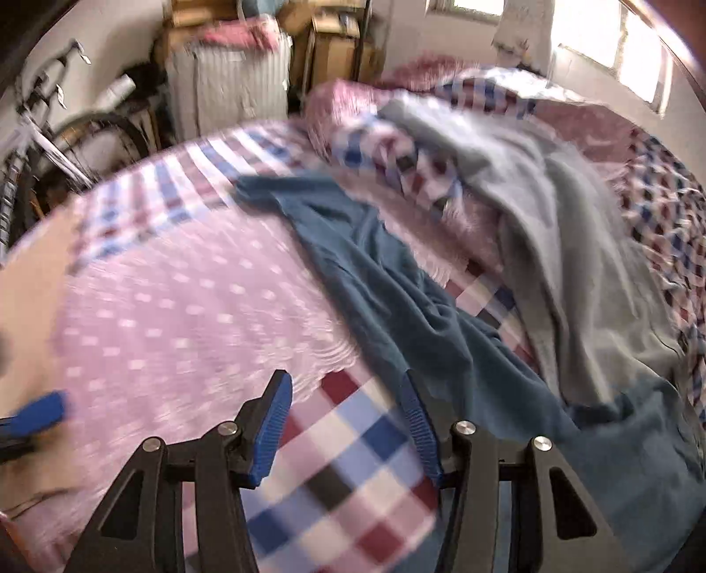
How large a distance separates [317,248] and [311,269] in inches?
0.77

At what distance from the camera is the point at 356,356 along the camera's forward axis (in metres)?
0.181

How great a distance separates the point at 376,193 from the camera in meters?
0.304

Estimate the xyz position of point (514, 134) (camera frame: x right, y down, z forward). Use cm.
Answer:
(24.0, -25.0, 28.1)

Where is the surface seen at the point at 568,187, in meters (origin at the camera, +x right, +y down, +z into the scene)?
(0.250, -0.136, 0.212)

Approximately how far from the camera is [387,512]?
0.117 meters

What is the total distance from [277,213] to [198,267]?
0.104 meters

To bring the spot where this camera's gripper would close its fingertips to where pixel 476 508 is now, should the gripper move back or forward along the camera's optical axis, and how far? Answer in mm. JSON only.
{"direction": "back", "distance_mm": 86}

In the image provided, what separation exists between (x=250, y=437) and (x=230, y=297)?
14.9 cm

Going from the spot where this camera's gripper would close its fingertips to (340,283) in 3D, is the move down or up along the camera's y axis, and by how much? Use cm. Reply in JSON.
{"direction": "up", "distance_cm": 5.4}

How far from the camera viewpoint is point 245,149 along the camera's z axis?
1.238ft

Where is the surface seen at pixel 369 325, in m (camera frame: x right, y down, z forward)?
(0.014, 0.013, 0.189)

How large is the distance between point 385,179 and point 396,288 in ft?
0.581

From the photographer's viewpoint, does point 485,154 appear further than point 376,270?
Yes

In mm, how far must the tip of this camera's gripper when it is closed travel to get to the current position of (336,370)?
45

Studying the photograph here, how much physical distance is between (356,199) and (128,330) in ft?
0.875

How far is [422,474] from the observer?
5.24 inches

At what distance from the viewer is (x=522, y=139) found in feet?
0.898

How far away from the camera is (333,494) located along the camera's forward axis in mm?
122

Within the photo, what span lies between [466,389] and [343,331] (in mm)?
94

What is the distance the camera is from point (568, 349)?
178mm

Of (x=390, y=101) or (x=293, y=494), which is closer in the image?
(x=293, y=494)

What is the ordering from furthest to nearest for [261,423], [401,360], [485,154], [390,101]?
[390,101] > [485,154] > [401,360] > [261,423]

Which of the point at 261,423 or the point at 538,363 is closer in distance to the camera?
the point at 261,423

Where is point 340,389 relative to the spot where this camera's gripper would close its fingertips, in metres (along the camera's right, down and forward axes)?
(-0.007, 0.016, 0.036)

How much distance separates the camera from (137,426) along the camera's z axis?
0.117m

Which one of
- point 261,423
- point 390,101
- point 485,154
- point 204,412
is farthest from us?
point 390,101
